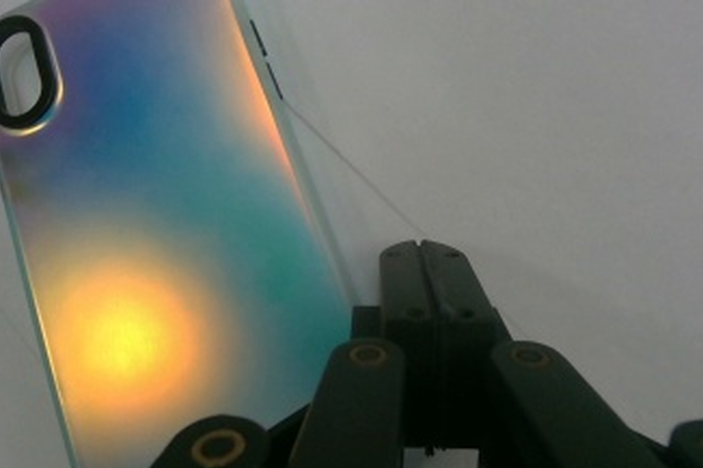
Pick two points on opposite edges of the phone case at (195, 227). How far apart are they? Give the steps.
Actual size ≈ 7.9 cm
Edge pixels: (25, 271), (313, 197)
Size in pixels = √((313 − 25)² + (271 − 197)²) = 297 px
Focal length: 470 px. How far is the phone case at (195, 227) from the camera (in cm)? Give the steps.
Depth = focal length × actual size / size in pixels = 470 × 7.9 / 297 = 12.5 cm
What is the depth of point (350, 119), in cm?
12.1
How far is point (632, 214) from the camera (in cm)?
11.1
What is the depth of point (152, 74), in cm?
12.6
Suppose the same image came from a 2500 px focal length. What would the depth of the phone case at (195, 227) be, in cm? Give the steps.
Depth = focal length × actual size / size in pixels = 2500 × 7.9 / 297 = 66.5 cm
